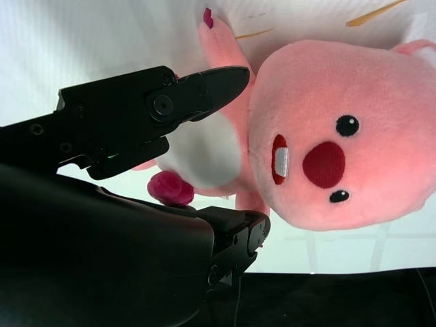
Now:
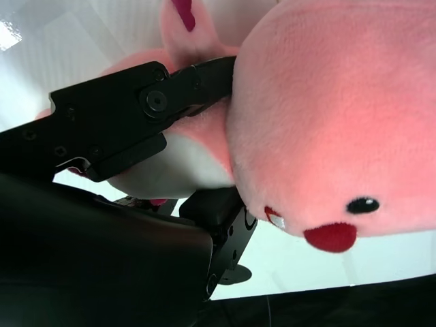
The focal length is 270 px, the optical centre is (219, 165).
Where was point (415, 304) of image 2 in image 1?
[357, 292]
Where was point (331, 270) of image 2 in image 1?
[299, 260]
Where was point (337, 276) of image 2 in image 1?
[303, 265]
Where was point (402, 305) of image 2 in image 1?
[348, 292]
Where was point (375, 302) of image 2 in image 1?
[328, 288]
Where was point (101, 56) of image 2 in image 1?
hidden
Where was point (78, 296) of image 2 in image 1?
on the gripper
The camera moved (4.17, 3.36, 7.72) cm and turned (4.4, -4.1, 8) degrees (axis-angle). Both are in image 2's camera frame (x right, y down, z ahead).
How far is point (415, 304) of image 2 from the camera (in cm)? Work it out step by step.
Match in image 1: (357, 292)
Lens distortion: small
With the camera's turn undone = (357, 292) rotated by (-4.4, 4.1, -8) degrees = (408, 301)
Shift in x = 408 - 415 = -7 px, too small to triangulate
Estimated depth ~ 51.5 cm
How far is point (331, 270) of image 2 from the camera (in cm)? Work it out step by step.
Match in image 1: (299, 260)
Lens distortion: small
With the camera's turn undone = (299, 260) rotated by (-4.4, 4.1, -8) degrees = (338, 273)
Shift in x = 338 - 331 = 7 px, too small to triangulate
Estimated depth ~ 30.4 cm
